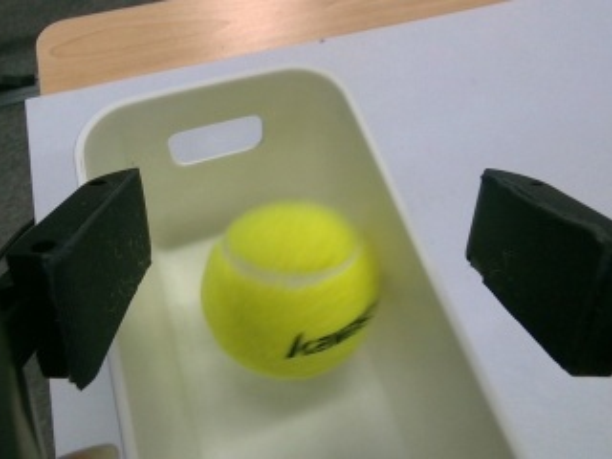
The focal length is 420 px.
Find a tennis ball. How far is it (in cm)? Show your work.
Position in the image: (289, 282)
Opposite edges: (228, 352), (352, 227)
Span in pixels = sqrt((352 - 228)**2 + (352 - 227)**2) = 176 px
Real span ~ 6.7 cm
Distance from the camera = focal length * real span / span in pixels = 420 * 6.7 / 176 = 16.0 cm
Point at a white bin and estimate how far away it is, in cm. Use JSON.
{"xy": [396, 406], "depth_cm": 17.3}
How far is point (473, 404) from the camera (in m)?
0.115
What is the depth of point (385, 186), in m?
0.136
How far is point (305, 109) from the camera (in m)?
0.169
